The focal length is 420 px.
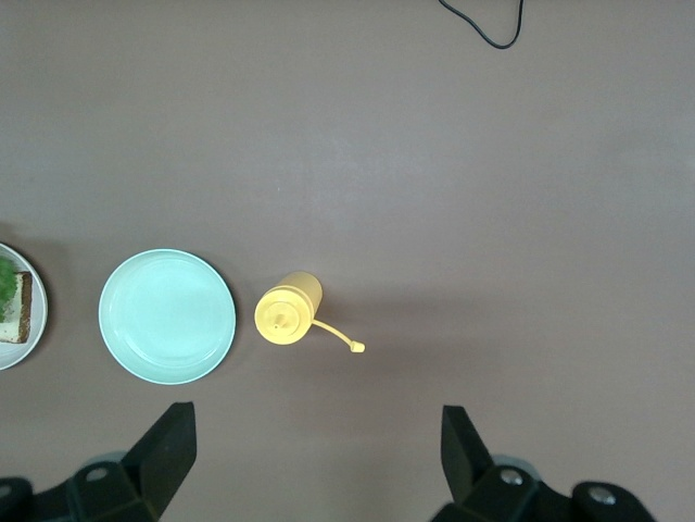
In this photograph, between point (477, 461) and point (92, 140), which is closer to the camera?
point (477, 461)

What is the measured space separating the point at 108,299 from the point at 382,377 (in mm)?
417

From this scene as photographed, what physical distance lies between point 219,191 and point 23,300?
1.087ft

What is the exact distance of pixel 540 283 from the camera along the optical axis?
2.025 ft

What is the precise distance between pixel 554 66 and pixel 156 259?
0.631 metres

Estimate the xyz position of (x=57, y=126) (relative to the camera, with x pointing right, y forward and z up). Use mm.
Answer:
(-424, 602, 197)

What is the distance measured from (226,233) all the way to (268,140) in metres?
0.147

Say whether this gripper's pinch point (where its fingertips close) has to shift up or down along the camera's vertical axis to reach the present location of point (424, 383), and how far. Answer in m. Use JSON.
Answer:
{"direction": "down", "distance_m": 0.121}

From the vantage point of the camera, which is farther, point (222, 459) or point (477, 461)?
point (222, 459)

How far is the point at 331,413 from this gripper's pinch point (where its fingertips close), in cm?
50.4

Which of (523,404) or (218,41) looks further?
(523,404)

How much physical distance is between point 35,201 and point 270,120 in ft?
1.209

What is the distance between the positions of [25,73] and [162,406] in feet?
1.714

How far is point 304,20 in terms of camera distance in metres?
0.587

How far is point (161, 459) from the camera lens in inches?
4.82

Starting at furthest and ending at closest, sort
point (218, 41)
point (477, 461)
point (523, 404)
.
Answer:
1. point (523, 404)
2. point (218, 41)
3. point (477, 461)

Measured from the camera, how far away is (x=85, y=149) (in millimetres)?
605

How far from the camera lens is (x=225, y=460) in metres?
0.648

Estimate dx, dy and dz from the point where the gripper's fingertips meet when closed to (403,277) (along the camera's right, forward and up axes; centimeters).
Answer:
(8.9, 45.3, 3.8)

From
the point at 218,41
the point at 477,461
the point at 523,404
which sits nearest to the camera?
the point at 477,461

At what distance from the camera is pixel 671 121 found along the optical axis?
1.952ft

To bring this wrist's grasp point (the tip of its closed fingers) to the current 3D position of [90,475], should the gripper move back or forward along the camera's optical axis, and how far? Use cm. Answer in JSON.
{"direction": "back", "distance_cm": 6.0}

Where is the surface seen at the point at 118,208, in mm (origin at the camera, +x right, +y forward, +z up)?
(-339, 613, 80)

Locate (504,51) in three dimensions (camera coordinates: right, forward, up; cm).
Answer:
(21.8, 58.9, 29.8)

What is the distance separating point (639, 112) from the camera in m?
0.594

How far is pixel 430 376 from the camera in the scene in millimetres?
631

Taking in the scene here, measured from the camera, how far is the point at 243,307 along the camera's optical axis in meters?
0.625
